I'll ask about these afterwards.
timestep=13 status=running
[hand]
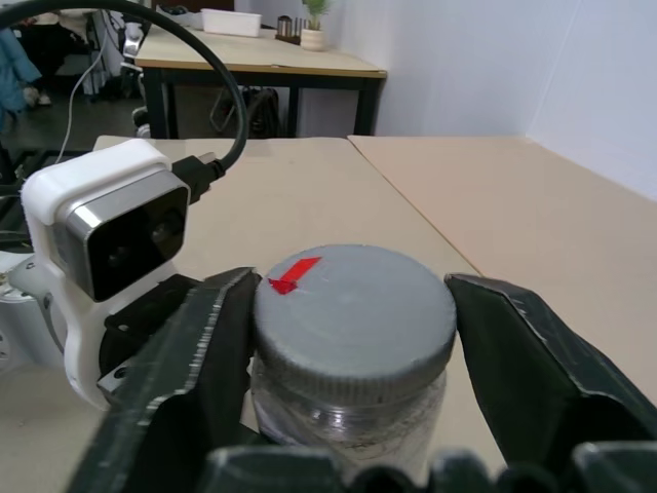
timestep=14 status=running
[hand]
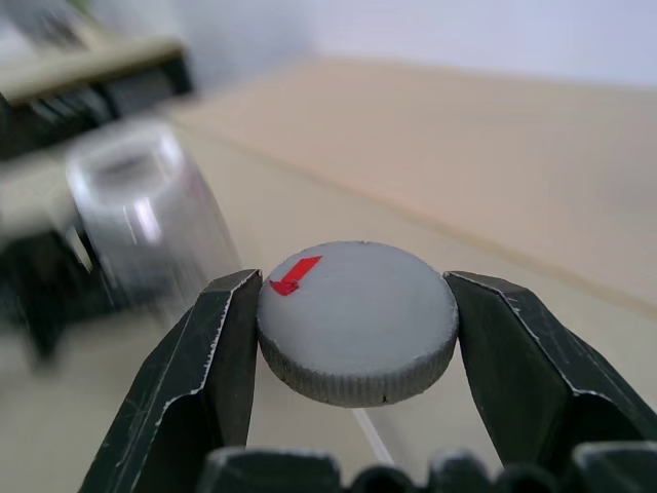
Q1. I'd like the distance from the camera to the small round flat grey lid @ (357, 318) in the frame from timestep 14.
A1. roughly 0.089 metres

